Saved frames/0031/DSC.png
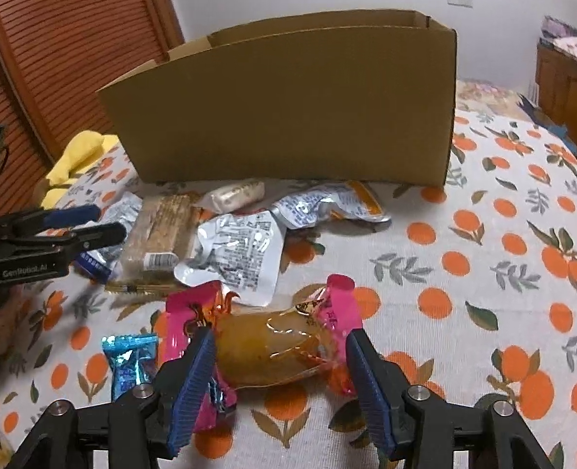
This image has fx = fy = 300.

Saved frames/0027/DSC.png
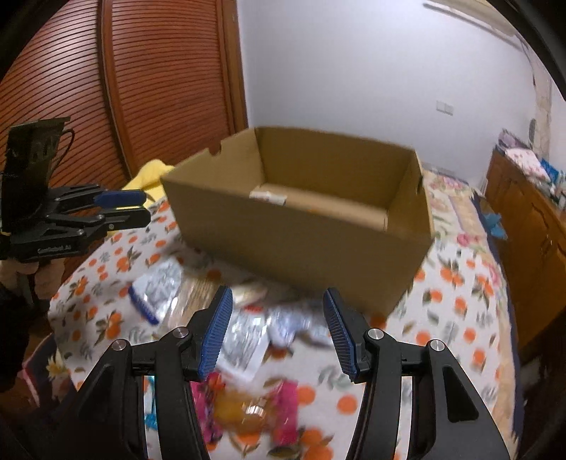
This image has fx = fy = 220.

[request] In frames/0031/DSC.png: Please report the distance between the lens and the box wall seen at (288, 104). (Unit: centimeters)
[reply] 19.7 cm
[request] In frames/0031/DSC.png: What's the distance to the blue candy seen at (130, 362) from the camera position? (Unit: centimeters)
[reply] 13.8 cm
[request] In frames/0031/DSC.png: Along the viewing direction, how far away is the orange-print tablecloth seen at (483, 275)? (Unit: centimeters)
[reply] 15.2 cm
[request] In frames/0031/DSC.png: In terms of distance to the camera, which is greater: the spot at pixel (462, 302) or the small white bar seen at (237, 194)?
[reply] The small white bar seen at (237, 194)
